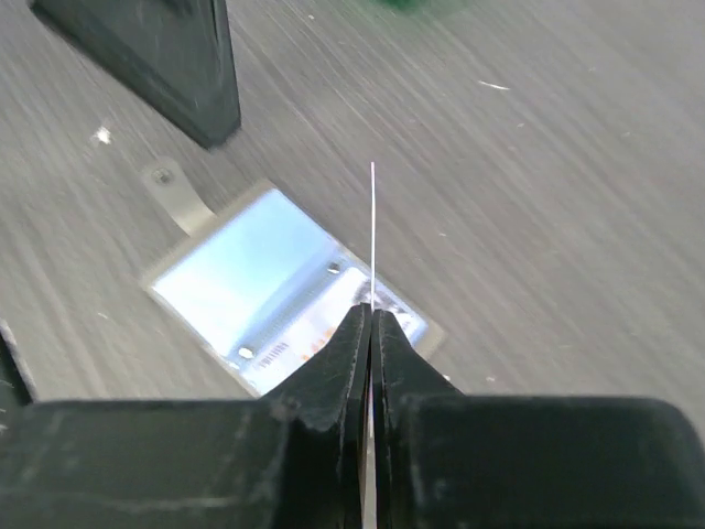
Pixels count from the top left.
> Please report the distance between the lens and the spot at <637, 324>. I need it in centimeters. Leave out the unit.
30.3
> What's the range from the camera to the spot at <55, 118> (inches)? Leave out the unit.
13.2
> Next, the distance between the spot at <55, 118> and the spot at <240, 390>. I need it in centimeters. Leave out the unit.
23.1
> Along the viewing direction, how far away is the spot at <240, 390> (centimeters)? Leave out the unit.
27.1
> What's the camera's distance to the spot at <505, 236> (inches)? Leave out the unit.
12.7
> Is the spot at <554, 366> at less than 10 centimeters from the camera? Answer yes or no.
No
